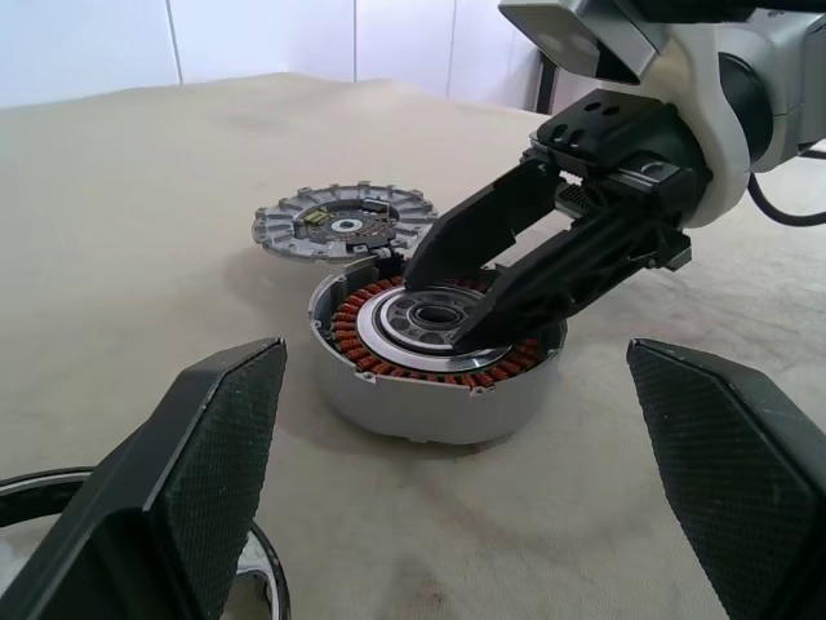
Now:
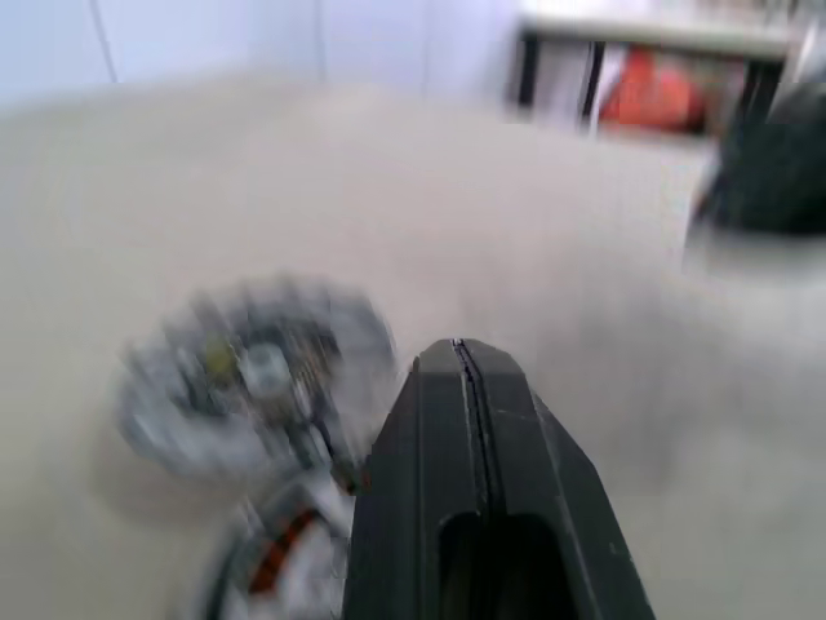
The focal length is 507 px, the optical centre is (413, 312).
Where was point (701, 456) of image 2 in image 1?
[612, 297]
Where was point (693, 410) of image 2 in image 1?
hidden
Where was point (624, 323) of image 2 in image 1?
hidden
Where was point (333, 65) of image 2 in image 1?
[363, 76]
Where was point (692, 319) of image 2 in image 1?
hidden
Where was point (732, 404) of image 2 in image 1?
[644, 276]
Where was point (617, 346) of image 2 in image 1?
hidden
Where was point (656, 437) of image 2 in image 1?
hidden
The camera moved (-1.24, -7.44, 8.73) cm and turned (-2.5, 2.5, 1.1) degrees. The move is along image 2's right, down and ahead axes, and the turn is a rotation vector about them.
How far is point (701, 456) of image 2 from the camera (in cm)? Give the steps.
In image 1: (612, 297)
Lens distortion: small
Without the rotation = (612, 297) rotated by (2.5, -2.5, -1.1) degrees = (587, 272)
Parallax in y = 272 - 456 = -184 px
Pixels from centre = 272 - 312 = -40 px
Depth = (focal length · move down - pixels from centre · move ahead) / parallax = (507 · (-7.44) - (-40) · 8.73) / (-184) = (-3772.08 - (-349.2)) / (-184) = -3422.88 / (-184) = 18.6 cm
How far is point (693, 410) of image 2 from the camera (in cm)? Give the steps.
In image 1: hidden, so can't triangulate
Depth by eye ≈ 20.3 cm
